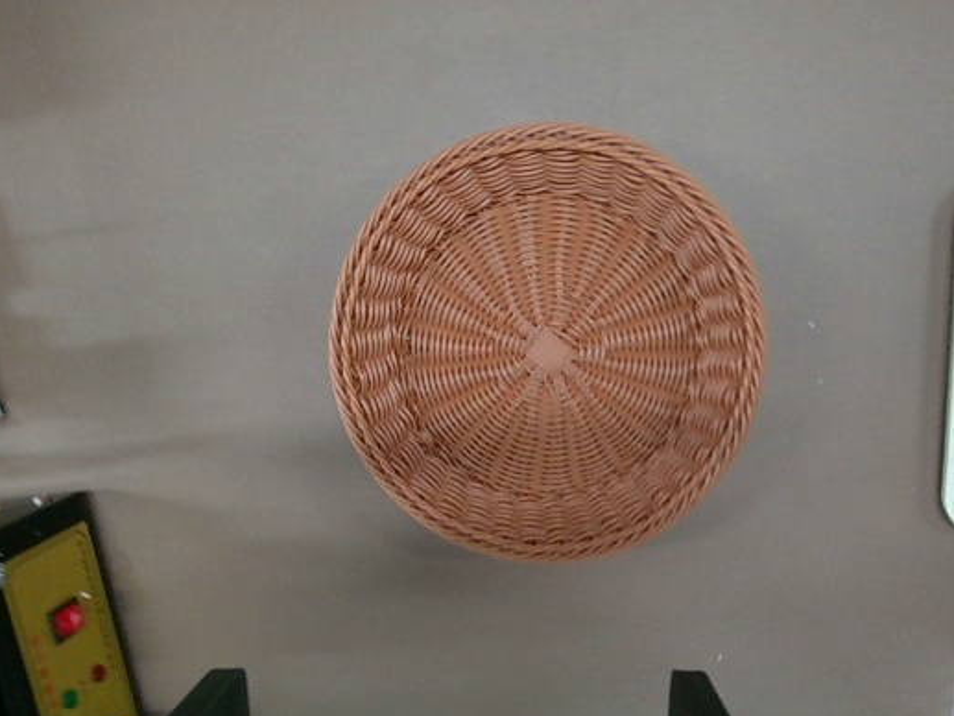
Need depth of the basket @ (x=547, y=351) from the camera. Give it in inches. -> The basket @ (x=547, y=351) sits about 20.7 in away.
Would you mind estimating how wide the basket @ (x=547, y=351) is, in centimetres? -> roughly 29.0 cm
